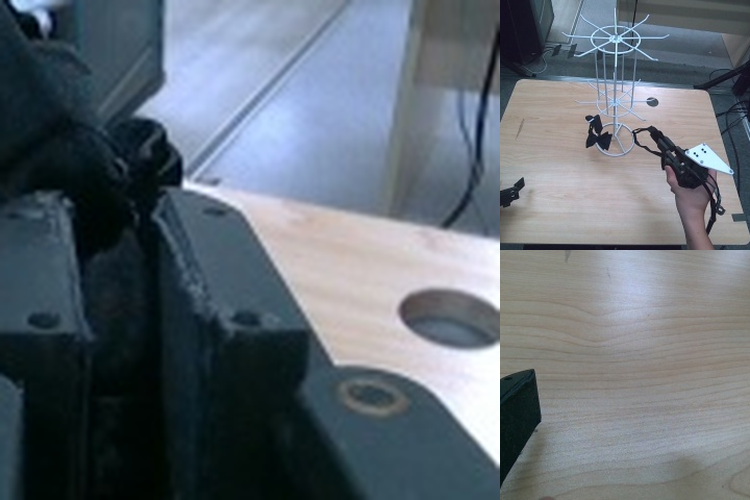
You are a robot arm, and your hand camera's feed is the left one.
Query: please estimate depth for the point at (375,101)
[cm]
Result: 231.5 centimetres
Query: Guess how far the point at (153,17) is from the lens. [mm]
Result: 2112 millimetres
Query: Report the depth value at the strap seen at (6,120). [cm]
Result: 10.9 centimetres
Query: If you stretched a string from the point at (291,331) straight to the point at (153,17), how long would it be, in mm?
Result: 2129 millimetres
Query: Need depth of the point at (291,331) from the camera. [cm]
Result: 7.8 centimetres
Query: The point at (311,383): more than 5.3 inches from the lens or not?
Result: No
